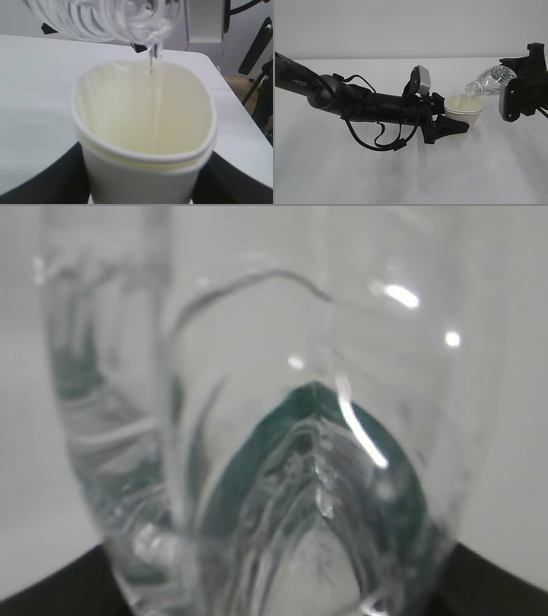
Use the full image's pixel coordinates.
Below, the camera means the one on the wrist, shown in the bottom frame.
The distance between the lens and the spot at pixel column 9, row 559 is 22cm.
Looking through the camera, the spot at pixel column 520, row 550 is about 35cm away.
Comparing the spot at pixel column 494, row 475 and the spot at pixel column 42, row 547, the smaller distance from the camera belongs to the spot at pixel column 42, row 547.
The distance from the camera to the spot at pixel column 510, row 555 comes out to 35cm.
